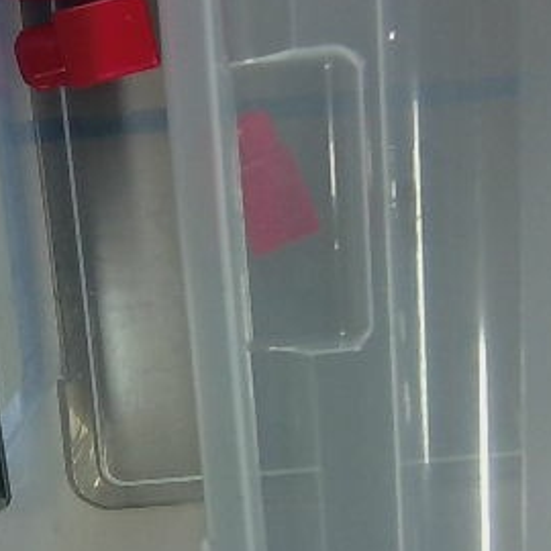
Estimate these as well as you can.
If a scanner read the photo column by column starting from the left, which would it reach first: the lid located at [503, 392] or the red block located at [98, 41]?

The red block.

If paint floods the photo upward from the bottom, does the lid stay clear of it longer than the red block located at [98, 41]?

No.

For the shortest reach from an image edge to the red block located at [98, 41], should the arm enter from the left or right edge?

Left.

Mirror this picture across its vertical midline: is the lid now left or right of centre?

Left.

